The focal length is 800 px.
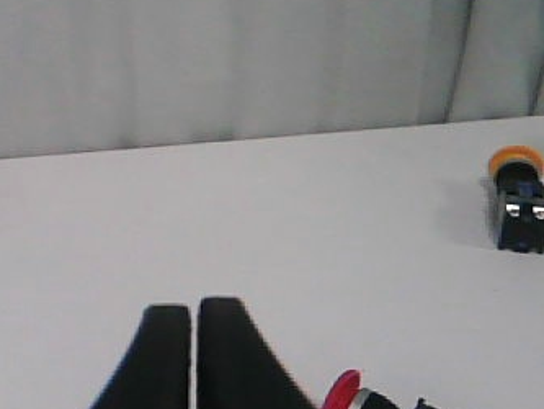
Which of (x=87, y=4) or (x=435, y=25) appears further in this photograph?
(x=435, y=25)

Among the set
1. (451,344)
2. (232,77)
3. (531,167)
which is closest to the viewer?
(451,344)

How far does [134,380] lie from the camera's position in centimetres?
9.2

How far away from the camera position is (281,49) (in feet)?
2.092

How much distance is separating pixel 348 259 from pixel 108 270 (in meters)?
0.161

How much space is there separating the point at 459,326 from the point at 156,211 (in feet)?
0.752

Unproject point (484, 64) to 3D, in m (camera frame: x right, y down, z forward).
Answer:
(0.177, -0.117, 0.683)

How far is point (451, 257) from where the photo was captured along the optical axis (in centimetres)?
55.3

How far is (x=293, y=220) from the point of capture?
0.586m

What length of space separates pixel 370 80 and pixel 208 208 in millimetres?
184

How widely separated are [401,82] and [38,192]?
31.1 centimetres

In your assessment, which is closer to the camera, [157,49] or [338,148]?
[157,49]

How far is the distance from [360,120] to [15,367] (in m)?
0.366

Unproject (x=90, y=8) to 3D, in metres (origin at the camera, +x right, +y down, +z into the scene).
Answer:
(-0.136, -0.147, 0.586)

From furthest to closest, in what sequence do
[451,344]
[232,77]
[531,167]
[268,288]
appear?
[232,77]
[531,167]
[268,288]
[451,344]

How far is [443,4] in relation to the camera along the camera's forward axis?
2.132 ft

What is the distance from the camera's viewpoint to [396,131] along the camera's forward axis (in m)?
0.701

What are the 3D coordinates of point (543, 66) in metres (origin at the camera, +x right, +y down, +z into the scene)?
(0.231, -0.119, 0.706)

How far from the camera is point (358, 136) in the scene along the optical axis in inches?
27.23

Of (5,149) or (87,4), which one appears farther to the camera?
(5,149)

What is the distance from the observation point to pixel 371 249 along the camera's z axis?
21.96 inches

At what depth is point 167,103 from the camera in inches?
25.59

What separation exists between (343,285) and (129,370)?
0.437m
